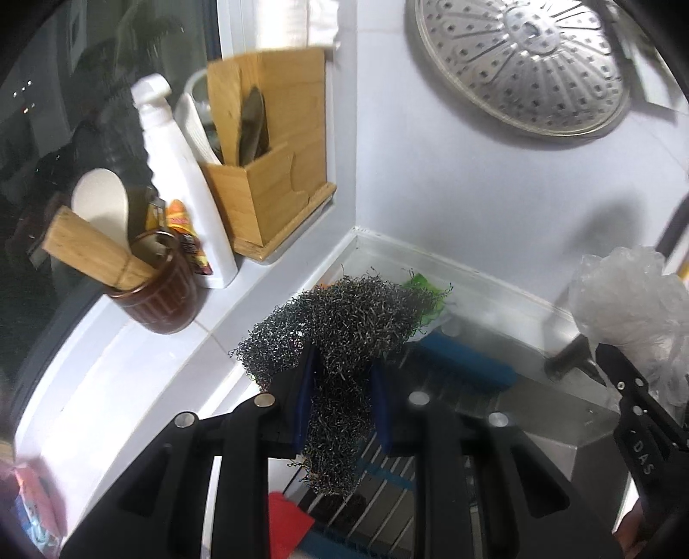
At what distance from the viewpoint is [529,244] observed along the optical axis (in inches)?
13.38

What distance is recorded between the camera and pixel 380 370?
0.096 meters

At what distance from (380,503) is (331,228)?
450mm

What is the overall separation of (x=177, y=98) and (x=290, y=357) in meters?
0.250

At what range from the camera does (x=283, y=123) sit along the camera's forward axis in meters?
0.234

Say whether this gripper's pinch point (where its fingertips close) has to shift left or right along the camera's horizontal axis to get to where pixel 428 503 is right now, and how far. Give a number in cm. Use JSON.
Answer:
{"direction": "right", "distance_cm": 2.0}

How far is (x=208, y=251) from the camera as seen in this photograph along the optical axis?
258 millimetres

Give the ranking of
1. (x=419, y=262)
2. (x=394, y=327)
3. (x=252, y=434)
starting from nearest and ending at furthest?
1. (x=252, y=434)
2. (x=394, y=327)
3. (x=419, y=262)

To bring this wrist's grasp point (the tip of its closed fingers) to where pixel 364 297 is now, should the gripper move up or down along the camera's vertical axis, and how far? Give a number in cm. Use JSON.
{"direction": "up", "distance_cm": 3.0}

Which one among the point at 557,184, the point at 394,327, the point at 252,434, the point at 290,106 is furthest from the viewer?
the point at 557,184

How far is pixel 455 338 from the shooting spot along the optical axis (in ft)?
1.282

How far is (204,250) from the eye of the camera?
0.257 metres

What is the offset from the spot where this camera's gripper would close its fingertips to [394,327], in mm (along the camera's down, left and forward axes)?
(-17, -24, -17)

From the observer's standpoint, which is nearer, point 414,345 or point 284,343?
point 284,343

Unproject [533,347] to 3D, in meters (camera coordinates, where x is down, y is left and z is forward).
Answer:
(0.106, -0.342, 0.369)

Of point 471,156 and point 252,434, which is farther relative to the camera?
point 471,156

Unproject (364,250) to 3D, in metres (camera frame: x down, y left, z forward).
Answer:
(-0.073, -0.049, 0.521)

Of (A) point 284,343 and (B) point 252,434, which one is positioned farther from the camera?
(A) point 284,343

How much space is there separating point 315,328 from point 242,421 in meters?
0.060

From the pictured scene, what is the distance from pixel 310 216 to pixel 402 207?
17.2cm

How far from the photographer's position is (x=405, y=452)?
0.212 feet

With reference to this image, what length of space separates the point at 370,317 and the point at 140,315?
9.18 inches

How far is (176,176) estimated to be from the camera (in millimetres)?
196

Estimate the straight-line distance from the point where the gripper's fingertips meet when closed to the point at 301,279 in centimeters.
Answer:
28.7

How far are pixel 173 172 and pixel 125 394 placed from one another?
24.7 cm

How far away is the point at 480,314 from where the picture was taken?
0.418 meters

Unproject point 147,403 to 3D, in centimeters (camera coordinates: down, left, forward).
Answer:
(12.4, 20.6, 20.7)
